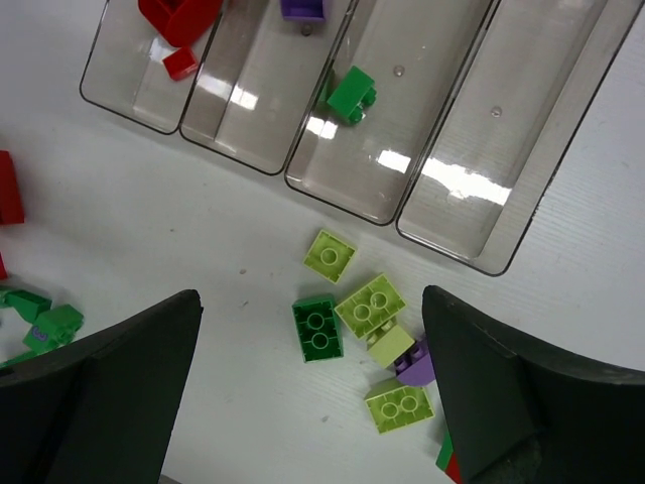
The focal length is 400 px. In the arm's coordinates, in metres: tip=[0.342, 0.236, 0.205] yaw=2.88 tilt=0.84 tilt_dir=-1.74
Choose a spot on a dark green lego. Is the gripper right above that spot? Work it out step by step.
Dark green lego: at (316, 320)
Going straight down, the gripper lands at: (339, 262)
Gap right in the image ≈ -0.019 m
Gap up in the image ≈ -0.045 m
Image right, in the arm's axes = (cos(yaw), sin(yaw)) = (cos(2.88), sin(2.88)) = (-0.966, 0.259)
Image up, in the arm's axes = (-sin(yaw), cos(yaw)) = (-0.259, -0.966)
Move = gap right × image right + gap up × image up = -0.019 × (-0.966, 0.259) + (-0.045) × (-0.259, -0.966) = (0.030, 0.039) m
Target = tip + move = (0.342, 0.236) + (0.030, 0.039) = (0.372, 0.275) m
Length of the move = √(0.030² + 0.039²) = 0.049 m
Lined up (within 0.02 m)? 0.049 ≥ 0.02, so no
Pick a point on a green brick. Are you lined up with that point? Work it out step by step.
Green brick: at (397, 405)
Going straight down, the gripper lands at: (339, 262)
Gap right in the image ≈ 0.044 m
Gap up in the image ≈ -0.113 m
Image right, in the arm's axes = (cos(yaw), sin(yaw)) = (cos(2.88), sin(2.88)) = (-0.966, 0.259)
Image up, in the arm's axes = (-sin(yaw), cos(yaw)) = (-0.259, -0.966)
Move = gap right × image right + gap up × image up = 0.044 × (-0.966, 0.259) + (-0.113) × (-0.259, -0.966) = (-0.013, 0.121) m
Target = tip + move = (0.342, 0.236) + (-0.013, 0.121) = (0.329, 0.357) m
Length of the move = √((-0.013)² + 0.121²) = 0.122 m
Lined up (within 0.02 m)? 0.122 ≥ 0.02, so no
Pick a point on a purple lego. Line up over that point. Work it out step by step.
Purple lego: at (415, 370)
Going straight down, the gripper lands at: (339, 262)
Gap right in the image ≈ 0.057 m
Gap up in the image ≈ -0.080 m
Image right, in the arm's axes = (cos(yaw), sin(yaw)) = (cos(2.88), sin(2.88)) = (-0.966, 0.259)
Image up, in the arm's axes = (-sin(yaw), cos(yaw)) = (-0.259, -0.966)
Move = gap right × image right + gap up × image up = 0.057 × (-0.966, 0.259) + (-0.080) × (-0.259, -0.966) = (-0.034, 0.092) m
Target = tip + move = (0.342, 0.236) + (-0.034, 0.092) = (0.308, 0.328) m
Length of the move = √((-0.034)² + 0.092²) = 0.098 m
Lined up to begin with (within 0.02 m)? 0.098 ≥ 0.02, so no
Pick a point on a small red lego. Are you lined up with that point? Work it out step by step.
Small red lego: at (182, 63)
Going straight down, the gripper lands at: (339, 262)
Gap right in the image ≈ -0.120 m
Gap up in the image ≈ 0.157 m
Image right, in the arm's axes = (cos(yaw), sin(yaw)) = (cos(2.88), sin(2.88)) = (-0.966, 0.259)
Image up, in the arm's axes = (-sin(yaw), cos(yaw)) = (-0.259, -0.966)
Move = gap right × image right + gap up × image up = -0.120 × (-0.966, 0.259) + 0.157 × (-0.259, -0.966) = (0.075, -0.183) m
Target = tip + move = (0.342, 0.236) + (0.075, -0.183) = (0.417, 0.053) m
Length of the move = √(0.075² + (-0.183)²) = 0.198 m
Lined up (within 0.02 m)? 0.198 ≥ 0.02, so no
